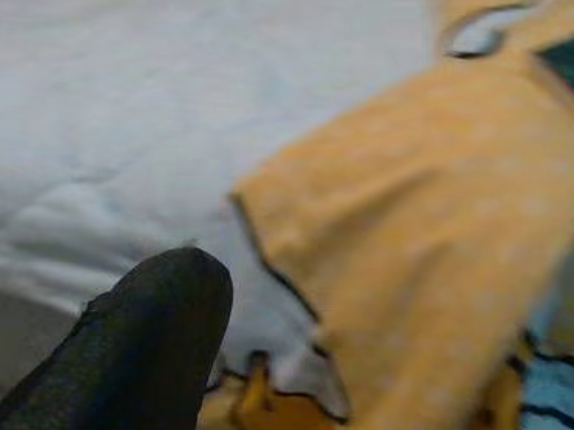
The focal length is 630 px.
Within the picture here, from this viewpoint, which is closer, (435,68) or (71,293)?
(435,68)

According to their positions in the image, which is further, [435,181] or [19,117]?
[19,117]

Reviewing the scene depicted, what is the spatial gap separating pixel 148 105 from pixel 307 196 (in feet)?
0.73

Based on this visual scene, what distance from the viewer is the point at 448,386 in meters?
0.31

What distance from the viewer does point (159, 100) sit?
21.95 inches

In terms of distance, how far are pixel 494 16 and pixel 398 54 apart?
0.279 feet

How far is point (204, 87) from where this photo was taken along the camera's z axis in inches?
21.78

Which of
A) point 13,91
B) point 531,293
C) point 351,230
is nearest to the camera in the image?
point 531,293

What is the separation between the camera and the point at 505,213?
1.007ft

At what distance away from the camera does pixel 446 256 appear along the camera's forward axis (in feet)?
1.04

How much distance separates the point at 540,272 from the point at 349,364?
0.429 feet

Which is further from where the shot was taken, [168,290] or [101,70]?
[101,70]

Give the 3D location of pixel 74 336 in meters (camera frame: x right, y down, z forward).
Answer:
(-0.023, 0.014, 0.074)

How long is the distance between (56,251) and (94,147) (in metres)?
0.09

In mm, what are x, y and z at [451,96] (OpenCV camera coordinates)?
(99, -72, 375)

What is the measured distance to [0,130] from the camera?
1.988 feet

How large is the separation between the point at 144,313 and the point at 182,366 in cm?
1.1

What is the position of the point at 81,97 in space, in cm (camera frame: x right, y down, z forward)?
(-18.4, -10.6, 60.6)

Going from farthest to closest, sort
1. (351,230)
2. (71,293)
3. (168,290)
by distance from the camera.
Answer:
(71,293) > (351,230) > (168,290)

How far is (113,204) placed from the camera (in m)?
0.50

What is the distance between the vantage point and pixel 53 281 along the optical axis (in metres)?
0.55

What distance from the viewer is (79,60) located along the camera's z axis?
675mm

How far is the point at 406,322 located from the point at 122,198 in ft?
0.86
